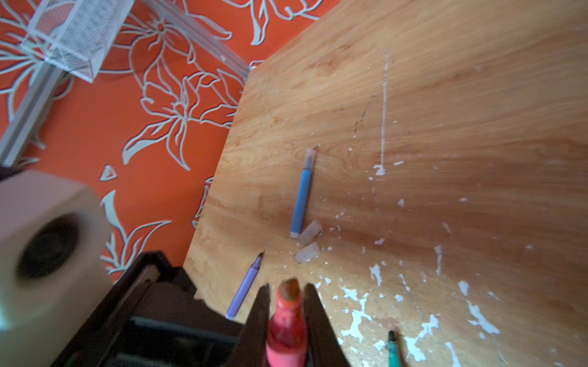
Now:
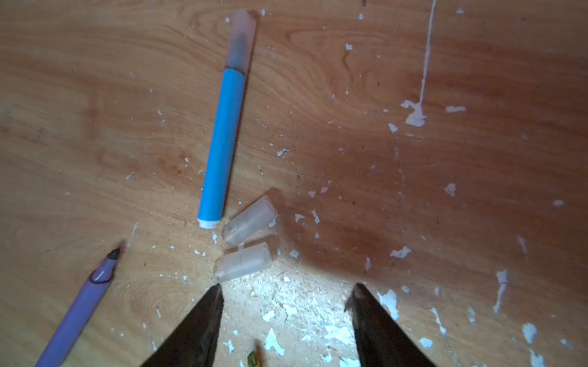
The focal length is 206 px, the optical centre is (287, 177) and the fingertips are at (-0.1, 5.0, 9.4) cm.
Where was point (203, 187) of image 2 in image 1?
[293, 218]
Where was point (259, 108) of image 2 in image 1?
[317, 182]
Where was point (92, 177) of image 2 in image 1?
[258, 223]
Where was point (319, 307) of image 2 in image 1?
[341, 278]
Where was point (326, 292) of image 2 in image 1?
[344, 269]
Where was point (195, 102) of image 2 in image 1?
[294, 186]
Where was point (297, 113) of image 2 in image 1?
[330, 181]
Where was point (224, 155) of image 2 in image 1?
[301, 203]
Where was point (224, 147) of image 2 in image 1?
[301, 200]
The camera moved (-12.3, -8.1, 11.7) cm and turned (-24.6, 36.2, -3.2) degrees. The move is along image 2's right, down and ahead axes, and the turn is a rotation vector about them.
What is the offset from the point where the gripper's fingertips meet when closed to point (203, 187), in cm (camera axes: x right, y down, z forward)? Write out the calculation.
Match in image 1: (293, 218)
Lens distortion: small, but non-square pixels can throw off triangulation
Depth by eye: about 13.7 cm
Right of the camera = (x - centre x) * depth / focal length = (203 - 287) * 13.7 / 206 = -5.6 cm
Down from the camera = (y - centre y) * depth / focal length = (187 - 177) * 13.7 / 206 = 0.7 cm
Offset = (right, down, depth) - fingertips = (-5.6, 0.7, 13.7) - (-0.1, 5.0, 9.4) = (-5.5, -4.3, 4.3) cm
Between the fingers? no
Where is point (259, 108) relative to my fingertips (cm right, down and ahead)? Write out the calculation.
Match in image 1: (317, 182)
Lens distortion: small
Corrected for the turn = (317, 182) rotated by (24.6, -36.2, 3.2) degrees = (174, 77)
Disparity in x = 174 - 259 = -85 px
Pixels from centre = 174 - 287 = -113 px
Depth = (focal length * move right - pixels from centre * move ahead) / disparity = (206 * (-12.3) - (-113) * 11.7) / (-85) = (-2533.8 - (-1322.1)) / (-85) = -1211.7 / (-85) = 14.3 cm
Right of the camera: about -1.9 cm
Down from the camera: about -4.4 cm
Offset = (right, down, depth) - fingertips = (-1.9, -4.4, 14.3) - (-0.1, 5.0, 9.4) = (-1.8, -9.4, 4.9) cm
Between the fingers? no
